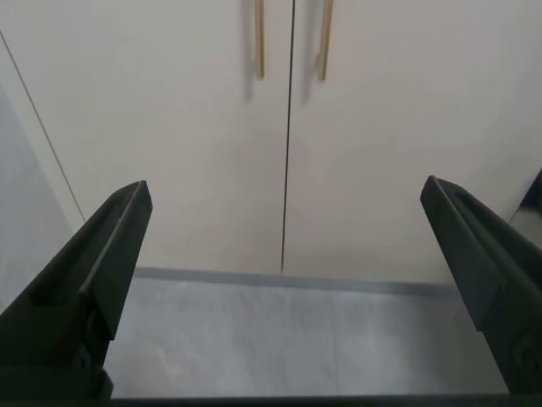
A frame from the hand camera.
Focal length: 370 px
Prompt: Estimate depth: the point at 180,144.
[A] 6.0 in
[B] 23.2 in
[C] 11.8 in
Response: [B] 23.2 in

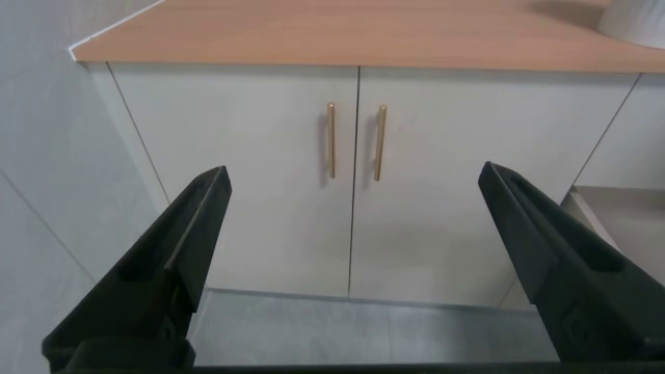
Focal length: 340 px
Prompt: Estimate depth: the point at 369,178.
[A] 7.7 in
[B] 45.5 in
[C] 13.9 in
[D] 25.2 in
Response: [D] 25.2 in

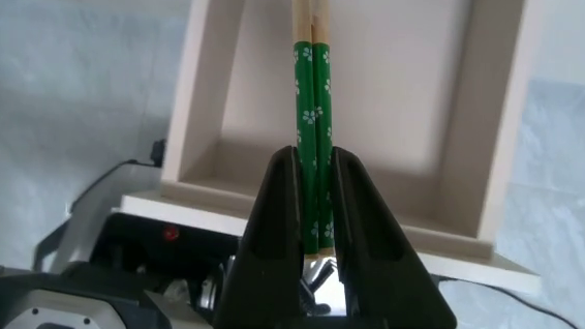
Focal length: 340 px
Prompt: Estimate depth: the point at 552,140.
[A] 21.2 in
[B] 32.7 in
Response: [B] 32.7 in

